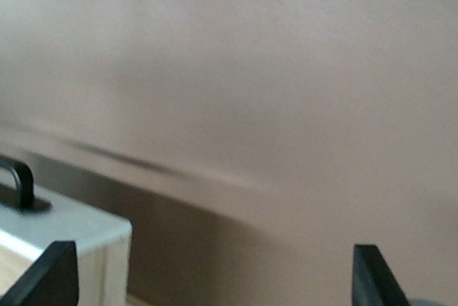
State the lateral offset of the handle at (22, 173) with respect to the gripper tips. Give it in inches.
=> 7 inches left
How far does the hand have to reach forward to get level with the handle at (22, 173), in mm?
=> 228 millimetres
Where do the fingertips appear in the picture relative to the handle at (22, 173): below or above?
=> below
